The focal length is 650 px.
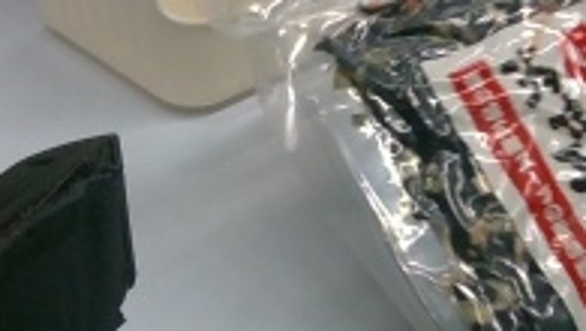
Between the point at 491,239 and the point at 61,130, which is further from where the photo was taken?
the point at 61,130

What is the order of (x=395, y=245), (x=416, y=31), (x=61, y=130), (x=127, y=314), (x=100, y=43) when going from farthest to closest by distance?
(x=100, y=43), (x=61, y=130), (x=127, y=314), (x=416, y=31), (x=395, y=245)

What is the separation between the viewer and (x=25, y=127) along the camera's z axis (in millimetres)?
297

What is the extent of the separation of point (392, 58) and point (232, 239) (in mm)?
98

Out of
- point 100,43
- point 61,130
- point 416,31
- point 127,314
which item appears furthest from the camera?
point 100,43

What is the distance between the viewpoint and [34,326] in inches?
2.79

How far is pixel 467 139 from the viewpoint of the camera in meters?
0.18

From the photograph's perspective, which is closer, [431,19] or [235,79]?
[431,19]

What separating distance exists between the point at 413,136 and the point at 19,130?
0.610 ft

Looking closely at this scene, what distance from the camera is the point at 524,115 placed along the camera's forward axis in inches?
7.38

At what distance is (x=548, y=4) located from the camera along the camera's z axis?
0.678ft

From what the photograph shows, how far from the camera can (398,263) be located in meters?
0.17

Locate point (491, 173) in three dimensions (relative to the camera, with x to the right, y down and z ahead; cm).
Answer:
(5.6, 0.2, 17.9)

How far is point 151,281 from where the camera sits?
232 millimetres

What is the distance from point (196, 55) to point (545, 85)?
0.15m

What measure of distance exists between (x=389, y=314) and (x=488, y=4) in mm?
110

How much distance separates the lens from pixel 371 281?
236 mm

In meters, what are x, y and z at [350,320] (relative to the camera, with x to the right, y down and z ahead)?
(0.020, 0.052, 0.222)

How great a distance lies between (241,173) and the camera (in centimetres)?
28.1

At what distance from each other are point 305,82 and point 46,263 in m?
0.12

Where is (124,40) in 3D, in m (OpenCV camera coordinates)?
(-0.075, -0.057, 0.306)

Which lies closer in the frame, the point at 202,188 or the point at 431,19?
the point at 431,19

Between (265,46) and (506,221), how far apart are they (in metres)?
0.09
